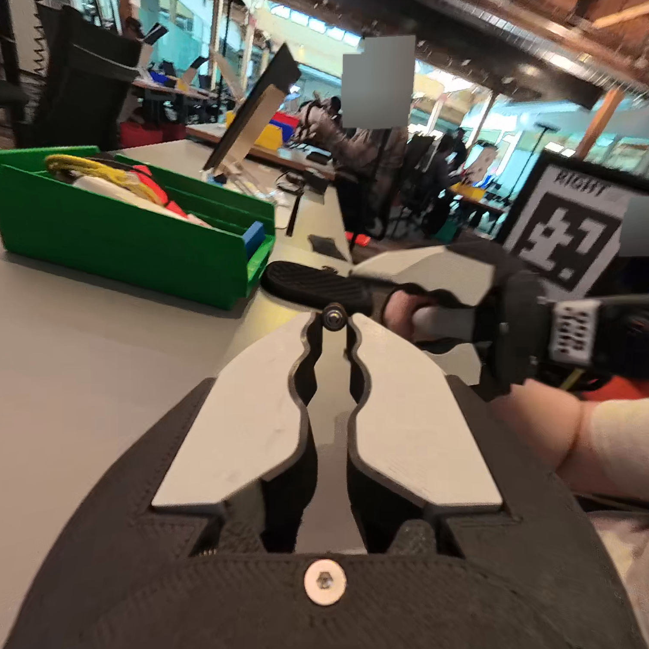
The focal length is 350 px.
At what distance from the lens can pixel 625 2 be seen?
4.087m

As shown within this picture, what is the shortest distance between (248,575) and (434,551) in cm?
3.0

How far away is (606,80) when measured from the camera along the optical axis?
503.0 centimetres

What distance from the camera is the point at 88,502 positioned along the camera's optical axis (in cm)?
6.3

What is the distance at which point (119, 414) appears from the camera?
271 millimetres

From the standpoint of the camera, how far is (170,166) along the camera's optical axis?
118.7 centimetres

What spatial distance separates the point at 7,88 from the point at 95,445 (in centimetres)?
310.3

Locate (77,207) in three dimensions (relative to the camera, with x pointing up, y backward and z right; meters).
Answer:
(0.121, -0.384, -0.259)

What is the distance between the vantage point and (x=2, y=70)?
7.822 ft

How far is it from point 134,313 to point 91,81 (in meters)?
0.988

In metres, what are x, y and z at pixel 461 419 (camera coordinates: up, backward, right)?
(-0.023, -0.080, 0.033)

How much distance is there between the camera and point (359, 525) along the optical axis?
242 millimetres

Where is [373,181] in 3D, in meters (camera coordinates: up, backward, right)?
(0.794, -1.992, 0.285)

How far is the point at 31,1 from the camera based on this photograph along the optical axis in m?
3.853

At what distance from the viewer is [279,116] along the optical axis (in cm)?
338.4

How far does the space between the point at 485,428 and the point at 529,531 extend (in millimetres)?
24

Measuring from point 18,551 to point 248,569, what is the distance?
0.215m
